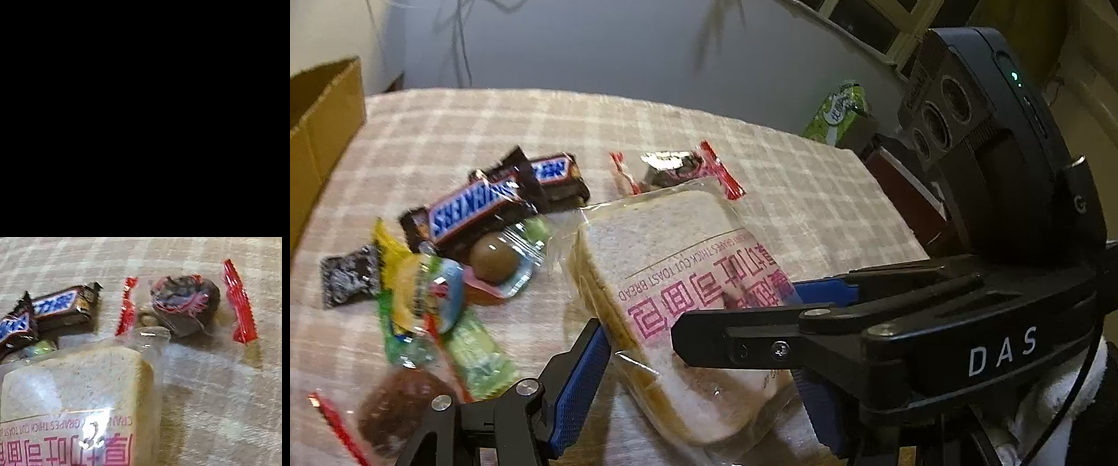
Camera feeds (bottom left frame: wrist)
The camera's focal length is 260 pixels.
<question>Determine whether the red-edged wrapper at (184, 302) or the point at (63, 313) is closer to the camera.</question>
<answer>the red-edged wrapper at (184, 302)</answer>
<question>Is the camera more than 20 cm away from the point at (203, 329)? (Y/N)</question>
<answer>N</answer>
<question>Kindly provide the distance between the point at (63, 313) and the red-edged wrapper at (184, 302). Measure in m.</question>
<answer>0.087 m</answer>
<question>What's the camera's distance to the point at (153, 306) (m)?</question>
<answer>0.160 m</answer>
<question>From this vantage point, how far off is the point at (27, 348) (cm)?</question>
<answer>17.9 cm</answer>
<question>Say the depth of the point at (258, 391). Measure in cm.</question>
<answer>14.0 cm</answer>
